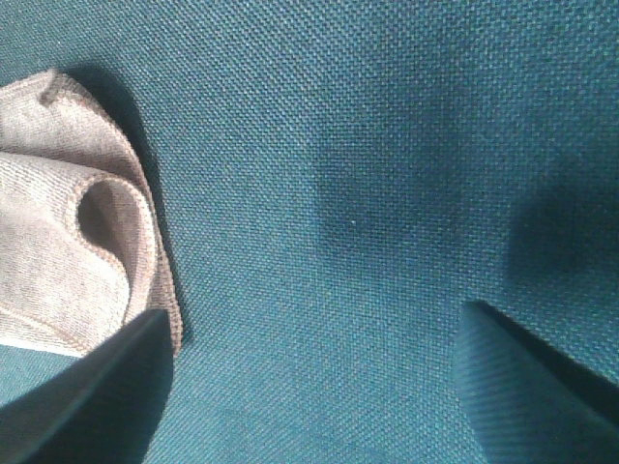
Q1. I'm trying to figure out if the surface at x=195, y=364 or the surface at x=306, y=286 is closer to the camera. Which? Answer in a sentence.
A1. Of the surface at x=195, y=364 and the surface at x=306, y=286, the one in front from the camera's view is the surface at x=306, y=286.

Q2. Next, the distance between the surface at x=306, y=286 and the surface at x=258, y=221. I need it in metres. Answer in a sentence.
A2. From the surface at x=306, y=286 to the surface at x=258, y=221 it is 0.029 m.

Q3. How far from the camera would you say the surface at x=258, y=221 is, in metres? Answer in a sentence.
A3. From the viewpoint of this photo, the surface at x=258, y=221 is 0.173 m away.

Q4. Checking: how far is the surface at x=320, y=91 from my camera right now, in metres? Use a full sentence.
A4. The distance from the camera to the surface at x=320, y=91 comes out to 0.150 m.

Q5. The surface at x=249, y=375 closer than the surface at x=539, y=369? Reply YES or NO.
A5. NO

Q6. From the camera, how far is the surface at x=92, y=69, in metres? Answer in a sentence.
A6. From the lens, the surface at x=92, y=69 is about 0.189 m away.

